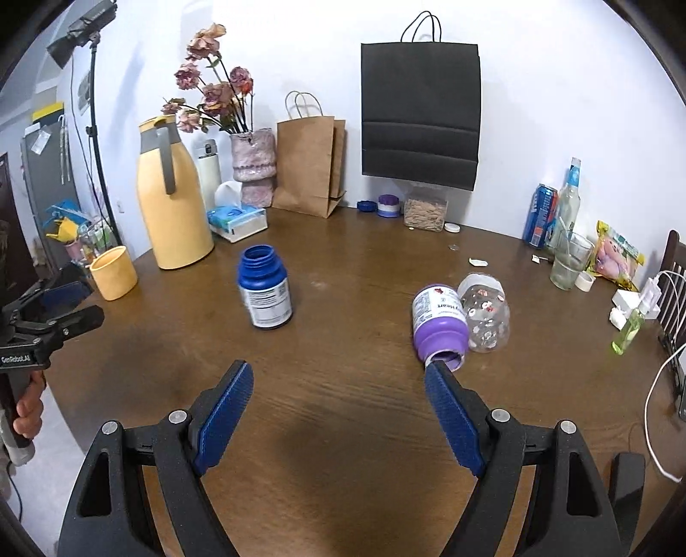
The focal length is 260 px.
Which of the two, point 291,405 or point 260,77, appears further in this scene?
point 260,77

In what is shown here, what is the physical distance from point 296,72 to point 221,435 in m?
0.79

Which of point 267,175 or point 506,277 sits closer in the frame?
point 506,277

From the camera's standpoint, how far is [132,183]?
3.353ft

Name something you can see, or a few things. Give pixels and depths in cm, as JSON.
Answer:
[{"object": "bench", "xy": [343, 411], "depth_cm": 23.8}]

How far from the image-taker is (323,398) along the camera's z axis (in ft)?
0.82

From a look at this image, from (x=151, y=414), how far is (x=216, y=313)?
179mm

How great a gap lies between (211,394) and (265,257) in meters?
0.22

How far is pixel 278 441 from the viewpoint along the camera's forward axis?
8.28 inches

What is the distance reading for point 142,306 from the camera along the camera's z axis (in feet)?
1.22

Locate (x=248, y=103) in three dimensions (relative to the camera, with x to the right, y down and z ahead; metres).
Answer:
(-0.265, -0.544, 0.589)

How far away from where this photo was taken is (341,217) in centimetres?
64.6

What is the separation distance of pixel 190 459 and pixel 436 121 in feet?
1.86

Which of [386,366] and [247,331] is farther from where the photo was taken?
[247,331]

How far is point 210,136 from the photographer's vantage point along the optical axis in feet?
2.28

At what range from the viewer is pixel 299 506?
0.16m

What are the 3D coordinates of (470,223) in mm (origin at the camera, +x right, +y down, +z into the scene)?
(348, -178, 622)

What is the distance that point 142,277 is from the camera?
1.455 feet
